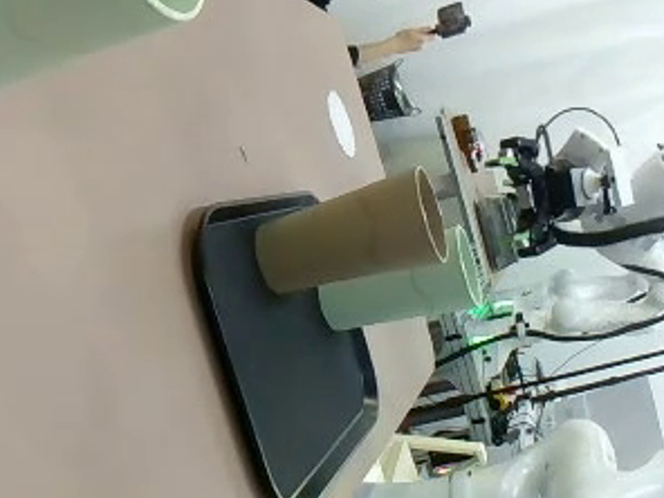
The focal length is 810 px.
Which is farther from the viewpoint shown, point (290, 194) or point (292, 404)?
point (290, 194)

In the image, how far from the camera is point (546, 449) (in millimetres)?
1135

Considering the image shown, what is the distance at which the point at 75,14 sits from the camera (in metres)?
0.287

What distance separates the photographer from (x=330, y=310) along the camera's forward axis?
843mm

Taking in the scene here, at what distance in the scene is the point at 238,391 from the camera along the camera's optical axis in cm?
59.6

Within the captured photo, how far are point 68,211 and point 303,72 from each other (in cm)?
59.1

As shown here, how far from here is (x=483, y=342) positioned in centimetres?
249.1

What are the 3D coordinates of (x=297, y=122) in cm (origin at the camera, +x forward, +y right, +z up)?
(94.4, -4.1, 14.8)

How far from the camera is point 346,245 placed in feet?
2.258

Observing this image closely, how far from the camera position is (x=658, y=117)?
126.38 inches

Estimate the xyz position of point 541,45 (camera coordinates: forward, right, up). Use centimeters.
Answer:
(315.9, 83.7, 83.3)

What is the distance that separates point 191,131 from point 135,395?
0.847 ft

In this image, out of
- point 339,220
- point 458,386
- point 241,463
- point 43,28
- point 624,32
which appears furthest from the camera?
point 624,32

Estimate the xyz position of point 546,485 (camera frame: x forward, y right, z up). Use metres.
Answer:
(1.105, 0.307, -0.337)

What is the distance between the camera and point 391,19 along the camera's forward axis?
3.172m

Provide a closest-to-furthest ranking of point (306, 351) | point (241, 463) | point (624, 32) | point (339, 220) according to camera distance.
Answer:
point (241, 463)
point (339, 220)
point (306, 351)
point (624, 32)

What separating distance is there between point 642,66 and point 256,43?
268.8cm

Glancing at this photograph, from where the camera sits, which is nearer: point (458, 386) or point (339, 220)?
point (339, 220)

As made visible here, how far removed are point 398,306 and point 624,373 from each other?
6.866ft

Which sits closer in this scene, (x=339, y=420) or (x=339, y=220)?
(x=339, y=220)

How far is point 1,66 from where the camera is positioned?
0.313m

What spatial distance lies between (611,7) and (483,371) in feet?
5.133

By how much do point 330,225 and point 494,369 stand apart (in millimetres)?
2206
